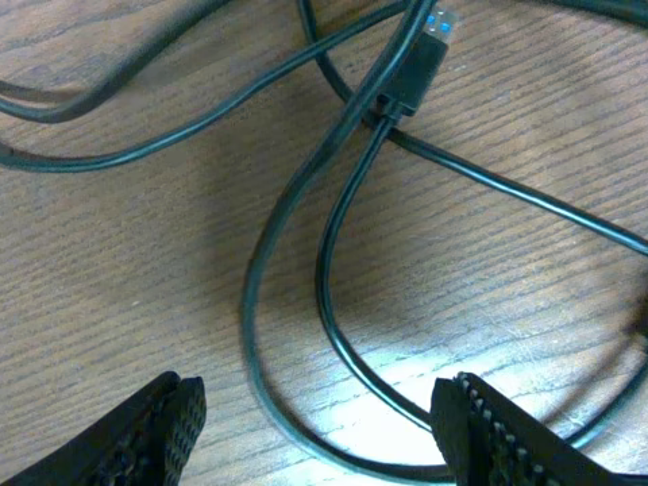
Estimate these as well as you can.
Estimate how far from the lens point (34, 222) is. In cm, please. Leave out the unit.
16.5
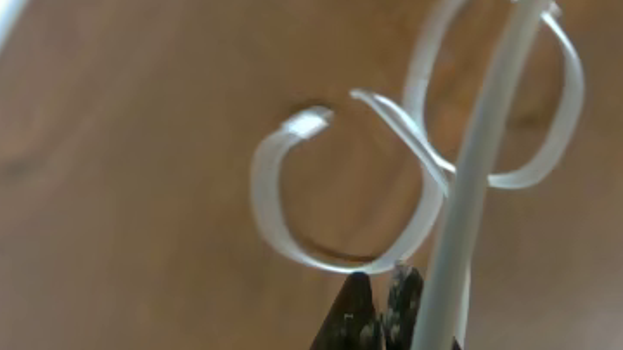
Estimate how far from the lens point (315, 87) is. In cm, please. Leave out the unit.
34.2
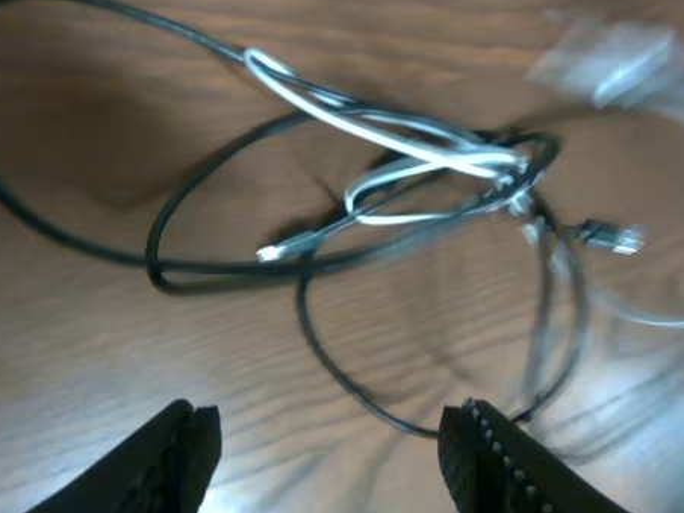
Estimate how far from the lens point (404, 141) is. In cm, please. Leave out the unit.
28.9
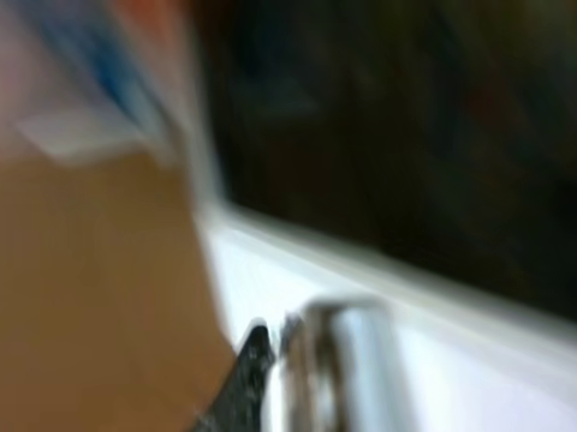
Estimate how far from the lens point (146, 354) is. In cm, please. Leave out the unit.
86.1
